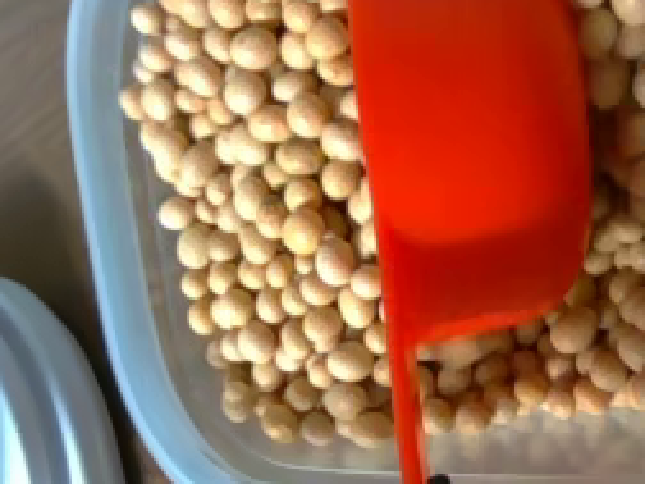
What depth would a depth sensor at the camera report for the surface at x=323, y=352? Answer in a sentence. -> The surface at x=323, y=352 is at a depth of 5.8 inches.
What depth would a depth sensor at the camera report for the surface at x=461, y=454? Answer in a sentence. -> The surface at x=461, y=454 is at a depth of 5.4 inches.
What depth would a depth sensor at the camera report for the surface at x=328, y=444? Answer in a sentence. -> The surface at x=328, y=444 is at a depth of 5.8 inches.
